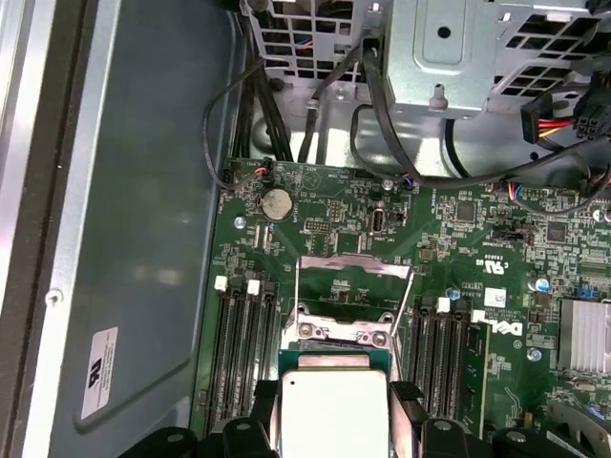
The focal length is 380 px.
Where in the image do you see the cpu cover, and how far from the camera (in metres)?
(354,265), 0.241 metres

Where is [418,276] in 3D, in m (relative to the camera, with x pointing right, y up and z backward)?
(0.073, -0.027, -0.242)

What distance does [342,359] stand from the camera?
15.0cm

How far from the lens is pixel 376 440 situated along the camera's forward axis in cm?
13.9

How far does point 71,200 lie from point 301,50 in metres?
0.176

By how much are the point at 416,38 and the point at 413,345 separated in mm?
173

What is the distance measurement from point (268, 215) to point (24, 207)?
0.498ft

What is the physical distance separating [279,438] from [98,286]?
84 millimetres

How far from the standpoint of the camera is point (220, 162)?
25.1 centimetres

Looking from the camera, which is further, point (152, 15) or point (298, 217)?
point (298, 217)

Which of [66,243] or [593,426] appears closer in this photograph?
[66,243]

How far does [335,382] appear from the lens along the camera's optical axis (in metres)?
0.142

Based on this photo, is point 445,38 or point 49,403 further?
point 445,38

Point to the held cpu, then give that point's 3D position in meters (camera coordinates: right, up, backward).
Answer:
(335,410), at (0.011, -0.066, -0.140)

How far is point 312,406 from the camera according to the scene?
0.463 feet

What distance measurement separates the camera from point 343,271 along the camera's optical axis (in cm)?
24.4

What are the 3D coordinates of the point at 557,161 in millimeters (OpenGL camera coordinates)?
(173, 50, -257)

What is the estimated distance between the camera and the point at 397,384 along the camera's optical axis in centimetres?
14.1

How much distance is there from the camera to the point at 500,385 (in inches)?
9.19
